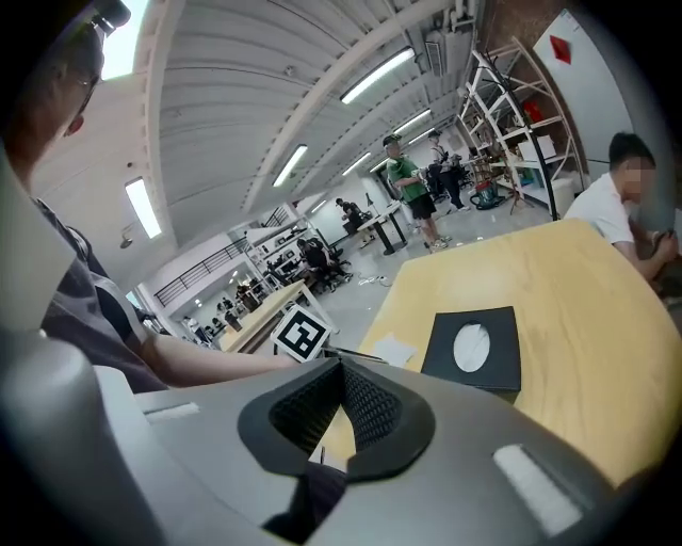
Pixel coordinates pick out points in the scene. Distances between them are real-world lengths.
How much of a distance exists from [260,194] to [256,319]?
334.5cm

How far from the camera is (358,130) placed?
3.10 metres

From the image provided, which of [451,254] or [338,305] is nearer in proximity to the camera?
[451,254]

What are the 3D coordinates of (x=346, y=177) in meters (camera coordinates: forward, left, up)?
(4.640, -0.198, 3.162)

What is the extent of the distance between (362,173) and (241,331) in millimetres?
5329

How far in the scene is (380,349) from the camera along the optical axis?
33.3 cm

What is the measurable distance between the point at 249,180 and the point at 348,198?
112.92 inches

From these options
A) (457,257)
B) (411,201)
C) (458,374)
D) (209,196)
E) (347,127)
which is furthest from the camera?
(347,127)

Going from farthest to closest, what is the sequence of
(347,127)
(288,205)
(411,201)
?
(288,205)
(347,127)
(411,201)

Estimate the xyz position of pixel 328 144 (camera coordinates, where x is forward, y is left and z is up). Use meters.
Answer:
(3.260, 0.287, 3.219)

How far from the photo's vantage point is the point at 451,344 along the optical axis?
173mm

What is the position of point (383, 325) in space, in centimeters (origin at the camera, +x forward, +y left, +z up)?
(39.4, -10.8, -12.4)

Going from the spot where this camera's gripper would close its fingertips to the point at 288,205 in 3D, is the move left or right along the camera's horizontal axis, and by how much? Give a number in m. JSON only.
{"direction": "left", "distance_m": 1.543}

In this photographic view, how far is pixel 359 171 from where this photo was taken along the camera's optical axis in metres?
4.61

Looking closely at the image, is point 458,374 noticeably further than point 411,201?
No

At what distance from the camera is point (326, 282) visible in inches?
132.57

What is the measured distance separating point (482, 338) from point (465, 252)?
0.38 metres

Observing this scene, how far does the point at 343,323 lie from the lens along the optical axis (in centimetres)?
202.7

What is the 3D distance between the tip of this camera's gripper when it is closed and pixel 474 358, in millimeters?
166

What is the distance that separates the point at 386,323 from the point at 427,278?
0.615ft

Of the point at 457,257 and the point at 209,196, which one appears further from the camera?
the point at 209,196

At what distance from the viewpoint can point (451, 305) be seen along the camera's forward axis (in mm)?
311

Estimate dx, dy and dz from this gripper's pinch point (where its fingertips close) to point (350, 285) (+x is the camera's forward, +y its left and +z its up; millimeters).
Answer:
(2921, -185, -102)

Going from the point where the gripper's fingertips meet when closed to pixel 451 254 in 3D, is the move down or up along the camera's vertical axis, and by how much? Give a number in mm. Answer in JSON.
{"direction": "up", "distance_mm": 127}

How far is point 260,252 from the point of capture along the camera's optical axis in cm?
367.7

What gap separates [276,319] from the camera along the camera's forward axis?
351.8 cm

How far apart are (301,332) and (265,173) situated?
12.027 ft
